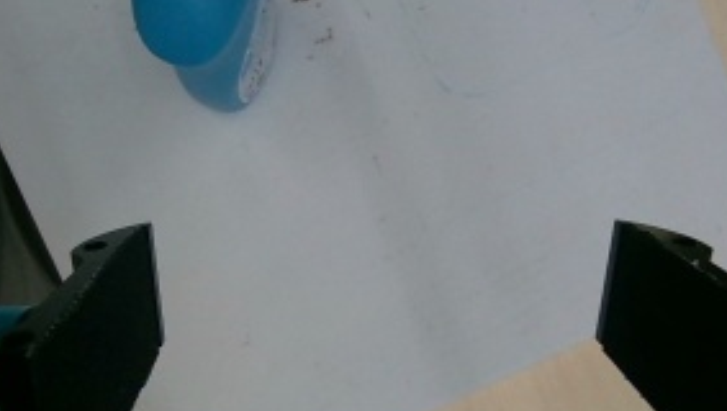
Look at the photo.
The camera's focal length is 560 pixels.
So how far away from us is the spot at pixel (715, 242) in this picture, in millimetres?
436 mm

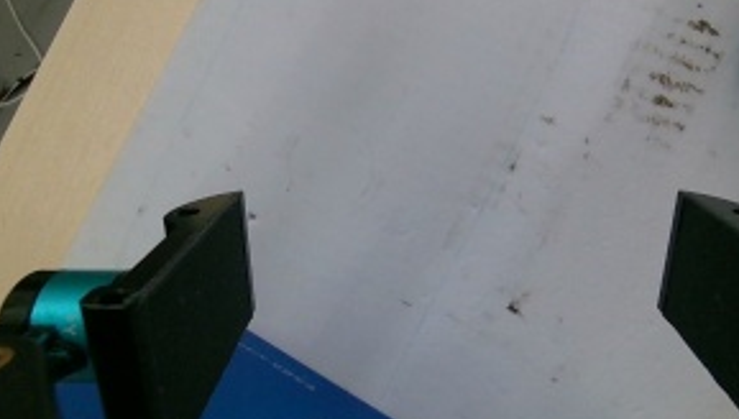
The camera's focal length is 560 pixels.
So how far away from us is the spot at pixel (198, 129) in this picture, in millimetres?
333 mm

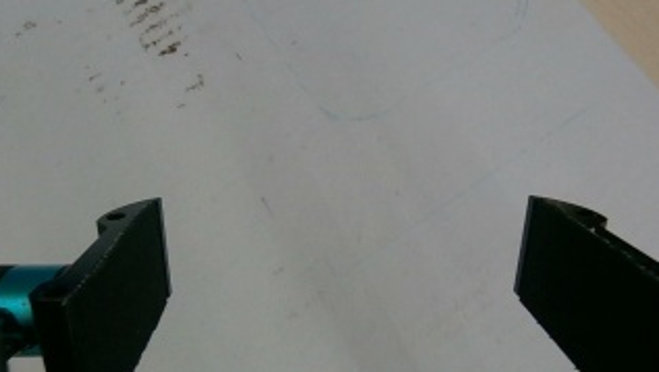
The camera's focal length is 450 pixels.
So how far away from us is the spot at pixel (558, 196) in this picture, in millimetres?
296 mm

